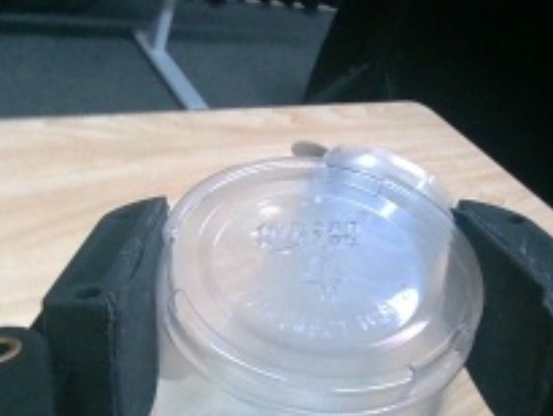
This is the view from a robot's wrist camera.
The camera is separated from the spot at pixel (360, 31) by 5.2 feet.
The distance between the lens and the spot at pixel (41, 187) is 1.3 feet.
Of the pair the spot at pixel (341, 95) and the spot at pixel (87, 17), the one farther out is the spot at pixel (87, 17).
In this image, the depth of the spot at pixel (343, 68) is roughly 5.3 feet.
